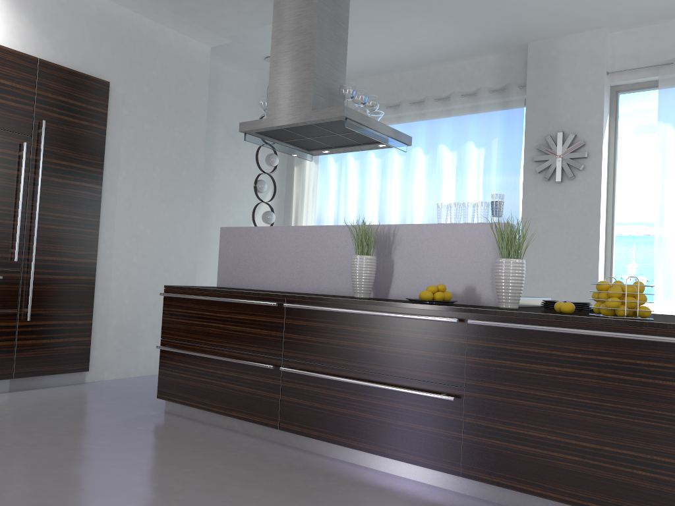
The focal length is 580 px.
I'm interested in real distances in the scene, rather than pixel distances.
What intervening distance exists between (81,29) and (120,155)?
40.9 inches

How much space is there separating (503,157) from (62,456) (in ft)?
16.2

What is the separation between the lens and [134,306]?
16.9ft

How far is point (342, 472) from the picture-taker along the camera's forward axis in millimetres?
2901

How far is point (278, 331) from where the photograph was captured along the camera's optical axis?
3.34 meters

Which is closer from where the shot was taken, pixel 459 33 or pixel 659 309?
pixel 659 309

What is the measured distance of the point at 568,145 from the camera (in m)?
5.67

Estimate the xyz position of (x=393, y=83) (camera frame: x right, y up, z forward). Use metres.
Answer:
(0.69, 2.07, 7.14)

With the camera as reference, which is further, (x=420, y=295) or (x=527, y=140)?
(x=527, y=140)

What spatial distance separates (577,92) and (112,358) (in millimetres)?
4984

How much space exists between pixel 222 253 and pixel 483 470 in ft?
8.21

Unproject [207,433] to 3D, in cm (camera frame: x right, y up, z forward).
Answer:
(-77, -107, 348)

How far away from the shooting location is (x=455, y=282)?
3.23 metres

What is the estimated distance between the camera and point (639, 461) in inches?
87.5

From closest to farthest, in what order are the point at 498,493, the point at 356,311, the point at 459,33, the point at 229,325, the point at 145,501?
the point at 145,501
the point at 498,493
the point at 356,311
the point at 229,325
the point at 459,33

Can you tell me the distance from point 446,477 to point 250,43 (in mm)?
5202

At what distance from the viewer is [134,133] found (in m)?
5.14

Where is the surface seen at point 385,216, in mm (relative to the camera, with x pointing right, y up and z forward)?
(582, 439, 7017)

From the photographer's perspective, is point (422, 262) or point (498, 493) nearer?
point (498, 493)

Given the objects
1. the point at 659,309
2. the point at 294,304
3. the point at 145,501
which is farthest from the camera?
the point at 659,309

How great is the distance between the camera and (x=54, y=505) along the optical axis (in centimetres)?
231

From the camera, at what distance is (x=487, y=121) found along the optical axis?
6.30 m

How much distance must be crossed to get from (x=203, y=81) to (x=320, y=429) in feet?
12.9
